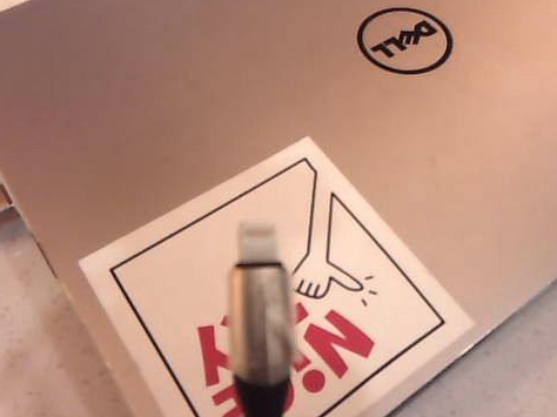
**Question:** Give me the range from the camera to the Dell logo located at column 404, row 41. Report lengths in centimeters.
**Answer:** 22.7 centimeters.

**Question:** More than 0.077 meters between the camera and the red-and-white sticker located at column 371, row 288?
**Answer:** Yes.

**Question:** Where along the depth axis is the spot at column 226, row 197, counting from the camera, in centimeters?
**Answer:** 18.9 centimeters.

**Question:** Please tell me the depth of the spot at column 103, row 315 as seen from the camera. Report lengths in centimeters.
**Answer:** 16.8 centimeters.

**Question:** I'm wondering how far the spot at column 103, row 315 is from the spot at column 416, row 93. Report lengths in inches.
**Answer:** 5.5 inches.

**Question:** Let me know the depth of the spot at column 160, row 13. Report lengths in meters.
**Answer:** 0.241 meters.

